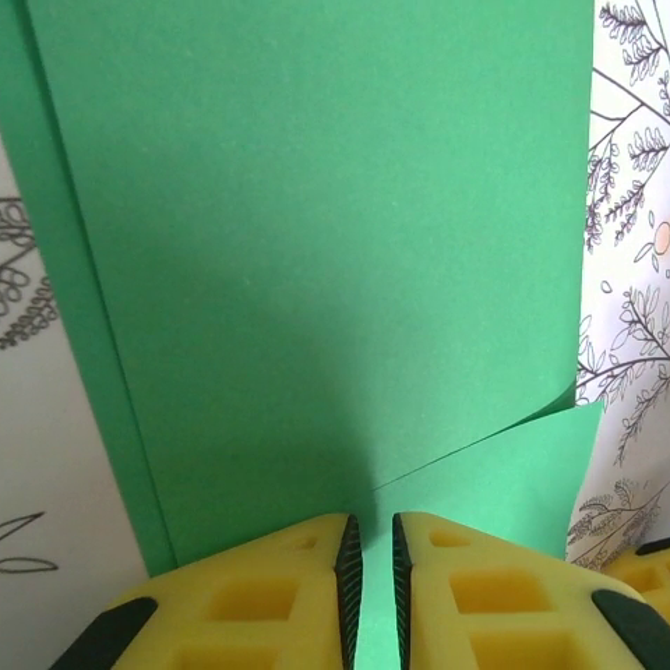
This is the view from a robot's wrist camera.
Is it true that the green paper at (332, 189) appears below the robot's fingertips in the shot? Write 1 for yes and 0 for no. 0.
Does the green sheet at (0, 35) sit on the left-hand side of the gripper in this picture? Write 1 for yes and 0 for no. 1
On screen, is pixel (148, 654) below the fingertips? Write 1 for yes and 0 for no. 1.
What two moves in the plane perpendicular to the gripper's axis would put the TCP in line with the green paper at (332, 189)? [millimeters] The gripper should go 6 mm to the left and 57 mm up.
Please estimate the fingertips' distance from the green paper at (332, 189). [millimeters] My estimate: 58 mm.
